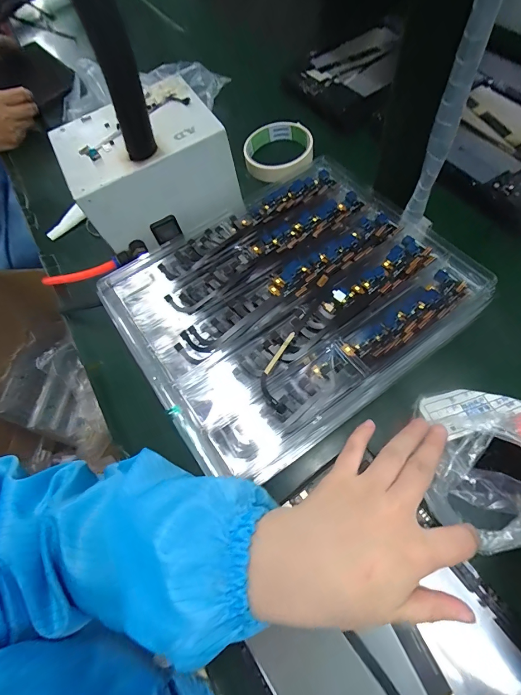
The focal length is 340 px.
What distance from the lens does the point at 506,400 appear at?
0.26m

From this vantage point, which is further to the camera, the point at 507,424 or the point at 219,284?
the point at 219,284

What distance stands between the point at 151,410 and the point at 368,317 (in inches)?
15.54

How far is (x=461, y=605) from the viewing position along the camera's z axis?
0.645 ft

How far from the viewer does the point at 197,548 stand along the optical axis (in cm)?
18.4

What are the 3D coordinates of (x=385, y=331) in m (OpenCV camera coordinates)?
(0.103, -0.014, 0.282)

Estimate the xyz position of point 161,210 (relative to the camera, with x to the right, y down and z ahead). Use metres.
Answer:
(-0.102, -0.142, 0.354)

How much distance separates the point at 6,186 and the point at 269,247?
558 mm

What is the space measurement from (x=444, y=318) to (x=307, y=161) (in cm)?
26.7

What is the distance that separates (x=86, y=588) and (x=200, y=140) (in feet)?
1.21

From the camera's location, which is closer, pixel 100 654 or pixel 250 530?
pixel 250 530

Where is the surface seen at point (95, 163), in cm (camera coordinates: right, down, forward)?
(-16.3, -18.1, 33.8)

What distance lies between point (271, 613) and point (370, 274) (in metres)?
0.25

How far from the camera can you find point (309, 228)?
32.8 cm

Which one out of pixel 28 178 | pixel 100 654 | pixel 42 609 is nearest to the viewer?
pixel 42 609

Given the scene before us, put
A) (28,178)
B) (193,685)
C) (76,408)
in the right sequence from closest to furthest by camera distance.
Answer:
(193,685) < (28,178) < (76,408)

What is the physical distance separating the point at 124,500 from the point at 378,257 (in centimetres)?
27.5

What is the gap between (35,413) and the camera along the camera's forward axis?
708mm

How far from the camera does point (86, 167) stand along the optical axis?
0.34 m

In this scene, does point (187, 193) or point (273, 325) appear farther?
point (187, 193)

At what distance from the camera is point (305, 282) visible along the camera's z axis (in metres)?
0.30

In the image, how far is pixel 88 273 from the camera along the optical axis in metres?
0.38

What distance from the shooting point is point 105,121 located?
1.151 feet
